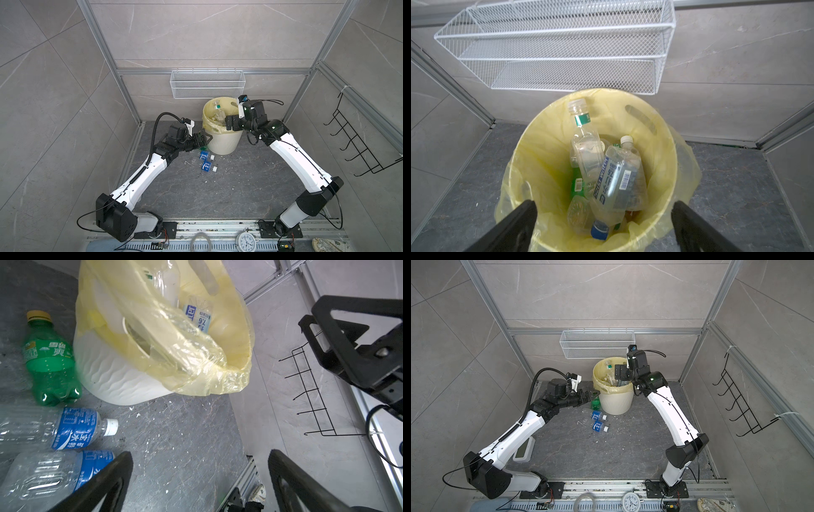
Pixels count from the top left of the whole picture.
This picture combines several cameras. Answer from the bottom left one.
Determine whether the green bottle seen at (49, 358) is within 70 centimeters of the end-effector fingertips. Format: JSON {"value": true}
